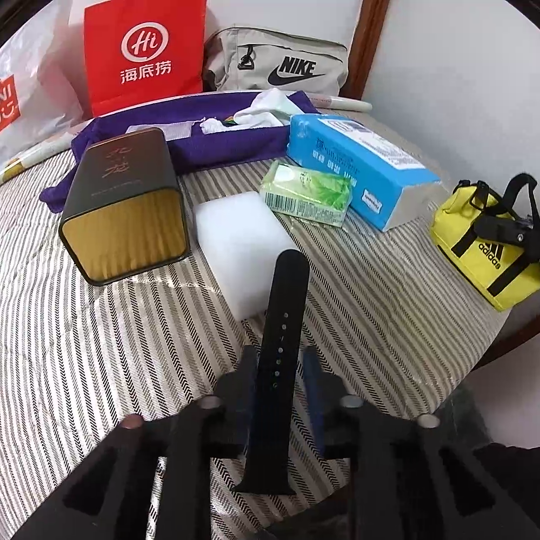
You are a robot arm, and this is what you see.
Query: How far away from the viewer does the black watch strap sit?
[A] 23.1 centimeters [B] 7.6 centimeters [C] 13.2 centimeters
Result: C
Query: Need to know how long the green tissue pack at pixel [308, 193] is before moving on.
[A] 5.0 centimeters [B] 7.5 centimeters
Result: B
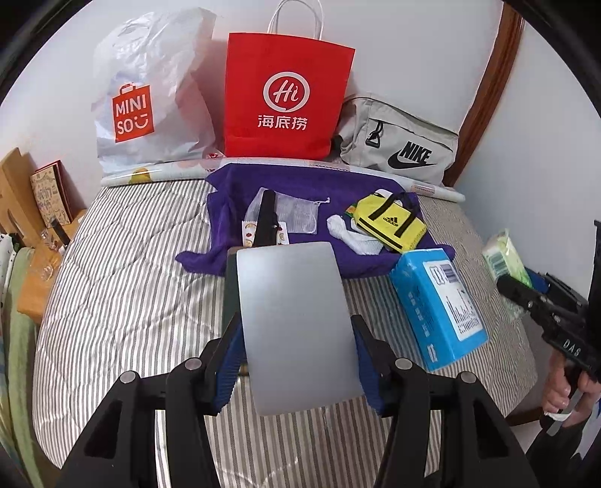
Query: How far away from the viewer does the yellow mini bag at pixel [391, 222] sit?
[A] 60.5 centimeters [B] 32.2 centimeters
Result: B
